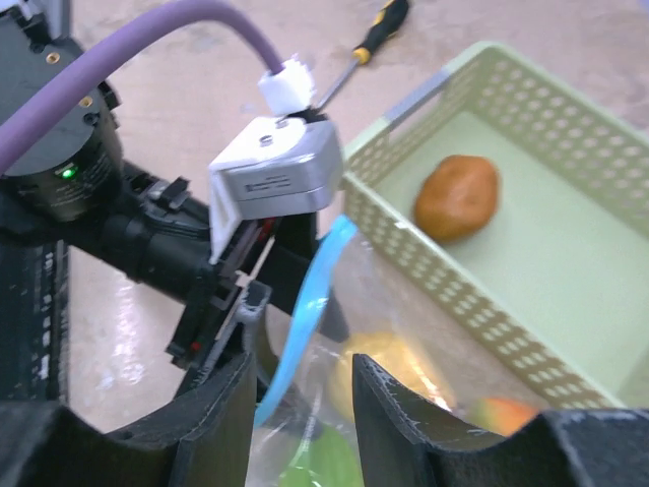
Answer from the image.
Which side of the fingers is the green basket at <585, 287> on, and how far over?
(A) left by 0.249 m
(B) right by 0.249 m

(B)

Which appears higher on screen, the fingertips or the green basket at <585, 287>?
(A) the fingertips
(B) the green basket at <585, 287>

(B)

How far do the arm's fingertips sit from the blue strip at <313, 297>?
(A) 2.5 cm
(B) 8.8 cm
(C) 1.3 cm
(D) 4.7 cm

(B)

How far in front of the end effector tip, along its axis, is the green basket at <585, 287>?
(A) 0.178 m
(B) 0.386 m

(A)

